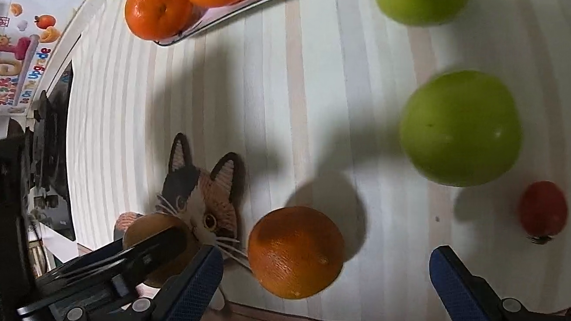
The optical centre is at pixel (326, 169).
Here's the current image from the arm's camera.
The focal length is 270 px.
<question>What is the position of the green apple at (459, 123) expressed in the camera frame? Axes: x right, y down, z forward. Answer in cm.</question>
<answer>(5.6, -2.1, 10.2)</answer>
